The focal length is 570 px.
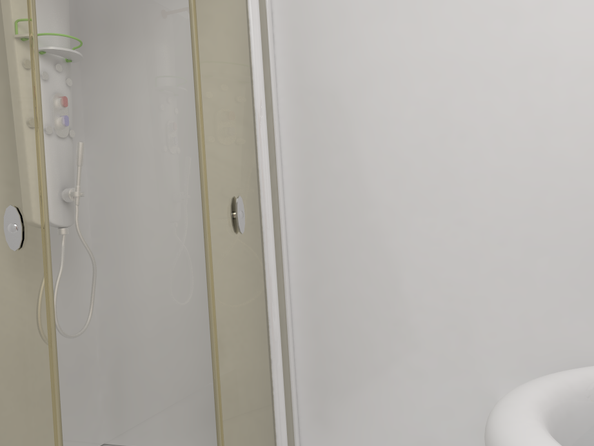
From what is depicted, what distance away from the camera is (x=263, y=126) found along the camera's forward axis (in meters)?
1.78

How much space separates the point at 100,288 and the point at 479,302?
1464mm

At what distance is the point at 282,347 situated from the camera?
1.88 meters

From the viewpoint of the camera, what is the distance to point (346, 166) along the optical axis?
1937 millimetres

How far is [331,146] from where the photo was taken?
6.42ft

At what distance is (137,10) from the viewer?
2.22 meters

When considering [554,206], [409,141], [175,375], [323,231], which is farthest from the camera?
[175,375]

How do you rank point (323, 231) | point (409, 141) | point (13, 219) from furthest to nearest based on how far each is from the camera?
point (323, 231) > point (409, 141) > point (13, 219)

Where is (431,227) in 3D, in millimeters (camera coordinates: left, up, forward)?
(-433, -14, 1840)

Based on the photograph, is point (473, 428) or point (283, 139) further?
point (283, 139)

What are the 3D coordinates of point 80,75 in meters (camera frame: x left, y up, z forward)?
(0.88, 0.60, 2.32)

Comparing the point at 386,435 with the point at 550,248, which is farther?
the point at 386,435

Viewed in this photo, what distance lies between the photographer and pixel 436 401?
1.85 m

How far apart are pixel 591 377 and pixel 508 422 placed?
0.43 meters

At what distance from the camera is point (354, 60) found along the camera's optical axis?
1.92 m

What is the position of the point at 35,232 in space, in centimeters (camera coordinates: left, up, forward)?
(63, -2, 138)

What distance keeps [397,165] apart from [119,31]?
1.23 meters

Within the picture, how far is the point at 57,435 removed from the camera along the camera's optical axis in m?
1.38

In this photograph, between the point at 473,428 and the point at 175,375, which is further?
the point at 175,375

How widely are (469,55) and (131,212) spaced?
1.37 meters

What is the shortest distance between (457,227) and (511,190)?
7.7 inches

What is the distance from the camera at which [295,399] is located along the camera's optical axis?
6.51 ft

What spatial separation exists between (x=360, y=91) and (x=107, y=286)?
4.13 ft
